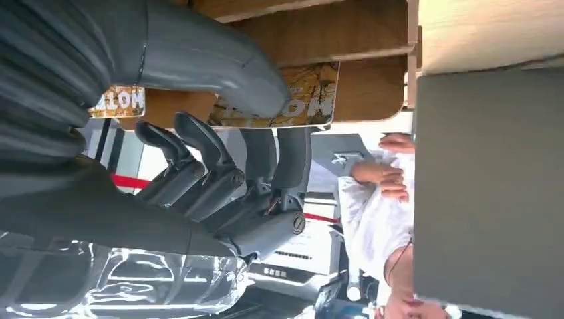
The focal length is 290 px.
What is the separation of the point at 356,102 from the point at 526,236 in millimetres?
183

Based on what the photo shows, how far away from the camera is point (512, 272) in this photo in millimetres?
204

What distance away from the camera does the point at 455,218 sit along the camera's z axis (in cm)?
23.5

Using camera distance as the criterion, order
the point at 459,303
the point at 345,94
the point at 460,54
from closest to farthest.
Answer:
the point at 345,94
the point at 459,303
the point at 460,54

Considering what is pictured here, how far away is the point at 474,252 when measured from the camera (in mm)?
218

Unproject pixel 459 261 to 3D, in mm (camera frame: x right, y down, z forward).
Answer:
(135, 76, 217)

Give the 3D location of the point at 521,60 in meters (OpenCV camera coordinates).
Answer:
(0.253, -0.107, 0.301)

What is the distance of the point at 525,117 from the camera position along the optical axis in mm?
268

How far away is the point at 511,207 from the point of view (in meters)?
0.228

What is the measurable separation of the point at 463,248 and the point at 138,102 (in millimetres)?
252

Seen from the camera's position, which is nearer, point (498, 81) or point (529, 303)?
point (529, 303)

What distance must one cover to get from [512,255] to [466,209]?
43 mm

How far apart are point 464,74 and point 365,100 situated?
0.812 feet

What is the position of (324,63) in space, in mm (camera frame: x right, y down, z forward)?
(19, -45, 132)

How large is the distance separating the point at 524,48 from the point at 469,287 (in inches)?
9.44

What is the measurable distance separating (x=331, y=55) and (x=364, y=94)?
0.097 feet

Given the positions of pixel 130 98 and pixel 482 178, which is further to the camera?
pixel 482 178

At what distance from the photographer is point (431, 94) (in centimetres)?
31.5

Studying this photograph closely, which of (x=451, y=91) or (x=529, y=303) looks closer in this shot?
(x=529, y=303)

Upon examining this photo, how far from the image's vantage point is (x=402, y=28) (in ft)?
0.383

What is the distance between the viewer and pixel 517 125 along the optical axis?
0.266 metres

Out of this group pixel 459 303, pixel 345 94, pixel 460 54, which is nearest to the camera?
pixel 345 94

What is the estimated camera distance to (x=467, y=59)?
306mm
